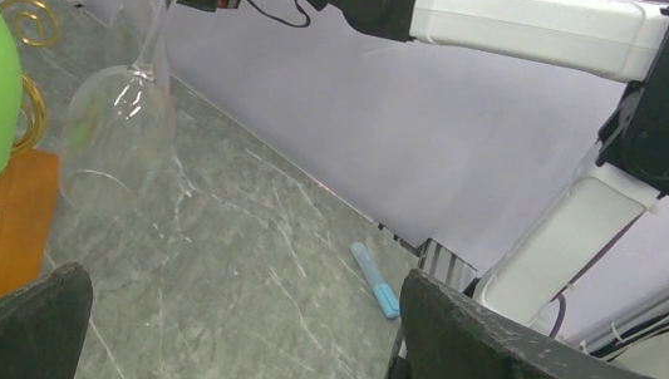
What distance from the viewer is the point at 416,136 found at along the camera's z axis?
81.5 centimetres

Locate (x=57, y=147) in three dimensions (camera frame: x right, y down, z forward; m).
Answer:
(-0.319, -0.049, 0.590)

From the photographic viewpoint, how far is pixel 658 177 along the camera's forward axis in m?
0.449

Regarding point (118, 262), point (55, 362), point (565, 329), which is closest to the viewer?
point (55, 362)

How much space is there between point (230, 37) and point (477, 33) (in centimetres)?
46.3

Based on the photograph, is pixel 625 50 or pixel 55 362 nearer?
pixel 55 362

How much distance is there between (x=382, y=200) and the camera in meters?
0.881

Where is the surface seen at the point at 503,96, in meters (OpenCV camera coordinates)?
(0.221, -0.123, 0.755)

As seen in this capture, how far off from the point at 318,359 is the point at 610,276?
0.486m

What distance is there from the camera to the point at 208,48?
845 mm

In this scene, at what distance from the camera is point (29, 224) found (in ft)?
1.576

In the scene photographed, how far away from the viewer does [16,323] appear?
0.097 metres

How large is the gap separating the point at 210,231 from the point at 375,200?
1.078 feet

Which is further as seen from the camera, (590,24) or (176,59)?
(176,59)

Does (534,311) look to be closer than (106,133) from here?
No

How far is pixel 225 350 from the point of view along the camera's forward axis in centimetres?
53.1

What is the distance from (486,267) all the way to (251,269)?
1.391 ft

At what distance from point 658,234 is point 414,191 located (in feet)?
1.072

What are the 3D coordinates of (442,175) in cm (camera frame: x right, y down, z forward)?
(15.7, -2.1, 83.3)

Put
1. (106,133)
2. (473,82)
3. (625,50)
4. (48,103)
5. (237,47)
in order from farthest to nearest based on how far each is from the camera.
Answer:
(237,47) → (473,82) → (48,103) → (625,50) → (106,133)

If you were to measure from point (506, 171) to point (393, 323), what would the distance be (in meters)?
0.275

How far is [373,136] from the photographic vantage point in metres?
0.835

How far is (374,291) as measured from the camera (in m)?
0.717
